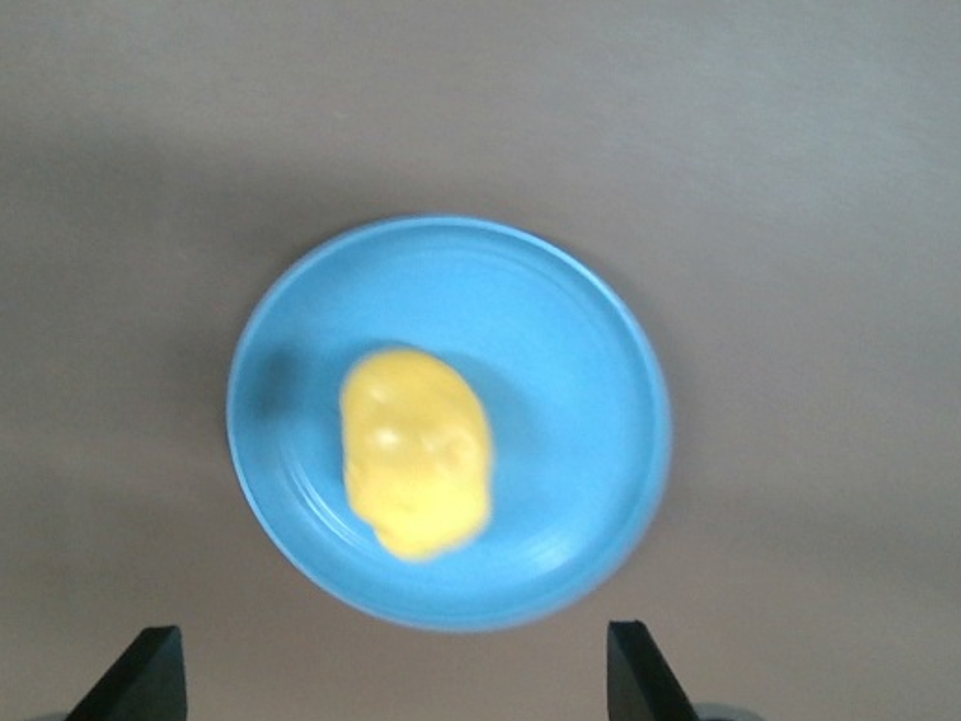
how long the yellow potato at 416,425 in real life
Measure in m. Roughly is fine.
At its longest, the yellow potato at 416,425 measures roughly 0.09 metres.
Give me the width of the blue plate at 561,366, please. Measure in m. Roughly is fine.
The estimated width of the blue plate at 561,366 is 0.20 metres.
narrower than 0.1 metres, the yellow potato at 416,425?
Yep
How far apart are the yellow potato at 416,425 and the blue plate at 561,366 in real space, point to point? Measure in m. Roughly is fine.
From the yellow potato at 416,425 to the blue plate at 561,366 it is 0.07 metres.
